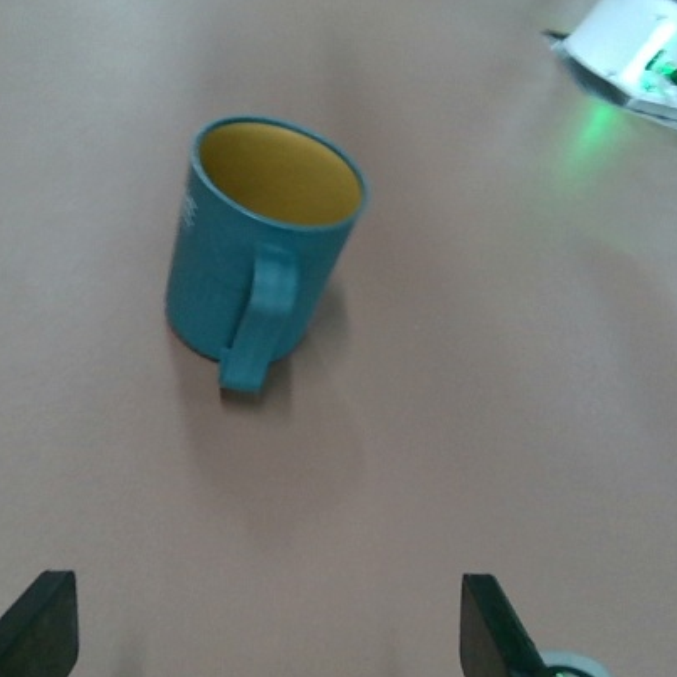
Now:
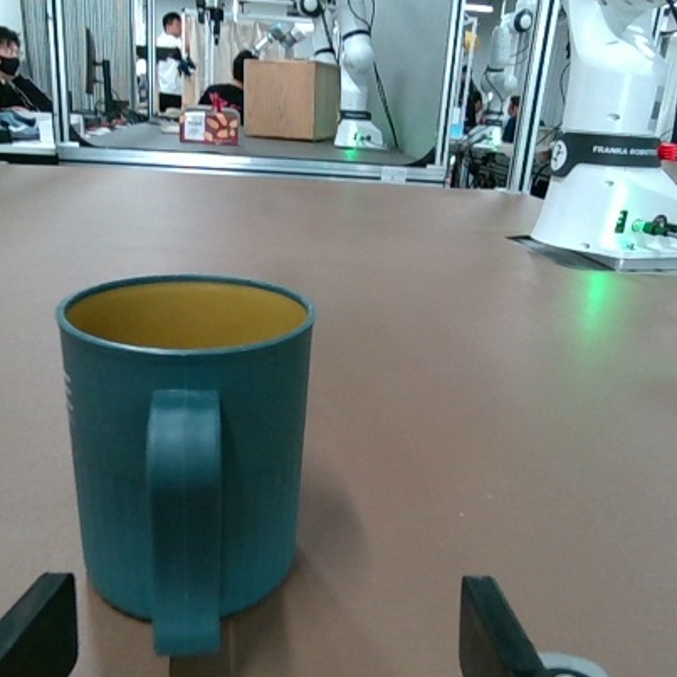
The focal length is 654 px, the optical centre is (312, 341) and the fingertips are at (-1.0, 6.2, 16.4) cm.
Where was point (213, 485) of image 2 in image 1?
[287, 314]
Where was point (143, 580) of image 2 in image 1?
[218, 339]
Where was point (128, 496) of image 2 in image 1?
[219, 292]
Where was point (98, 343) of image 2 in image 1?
[224, 201]
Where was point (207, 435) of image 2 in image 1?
[290, 285]
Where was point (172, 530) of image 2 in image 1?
[253, 326]
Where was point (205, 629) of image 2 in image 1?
[256, 379]
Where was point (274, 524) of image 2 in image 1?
[301, 321]
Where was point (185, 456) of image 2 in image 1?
[275, 297]
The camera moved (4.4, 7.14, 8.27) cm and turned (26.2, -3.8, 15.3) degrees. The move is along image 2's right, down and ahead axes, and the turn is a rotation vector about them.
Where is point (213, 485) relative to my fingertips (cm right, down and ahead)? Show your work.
Match in image 1: (287, 314)
Lens distortion: small
With the camera's turn undone = (287, 314) rotated by (-26.2, 3.8, -15.3) degrees = (366, 628)
Parallax in x = 366 - 213 = 153 px
Pixels from centre = 366 - 312 = 54 px
Depth = (focal length × move right - pixels from centre × move ahead) / parallax = (654 × 4.4 - 54 × 8.27) / 153 = (2877.6 - 446.58) / 153 = 2431.02 / 153 = 15.9 cm
Right of the camera = (x - centre x) × depth / focal length = (213 - 312) × 15.9 / 654 = -2.4 cm
Down from the camera = (y - centre y) × depth / focal length = (485 - 341) × 15.9 / 654 = 3.5 cm
From the fingertips = (right, down, depth) - fingertips = (-2.4, 3.5, 15.9) - (-1.0, 6.2, 16.4) = (-1.4, -2.7, -0.5) cm
If I closed now, would that point be between the fingertips? no
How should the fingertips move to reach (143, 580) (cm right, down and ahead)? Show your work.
Match in image 1: (218, 339)
Lens distortion: small
With the camera's turn undone = (218, 339) rotated by (-26.2, 3.8, -15.3) degrees = (300, 679)
Parallax in x = 300 - 143 = 157 px
Pixels from centre = 300 - 312 = -12 px
Depth = (focal length × move right - pixels from centre × move ahead) / parallax = (654 × 4.4 - (-12) × 8.27) / 157 = (2877.6 - (-99.24)) / 157 = 2976.84 / 157 = 19.0 cm
Right of the camera = (x - centre x) × depth / focal length = (143 - 312) × 19.0 / 654 = -4.9 cm
Down from the camera = (y - centre y) × depth / focal length = (580 - 341) × 19.0 / 654 = 6.9 cm
From the fingertips = (right, down, depth) - fingertips = (-4.9, 6.9, 19.0) - (-1.0, 6.2, 16.4) = (-3.9, 0.7, 2.6) cm
If I closed now, would that point be between the fingertips? no
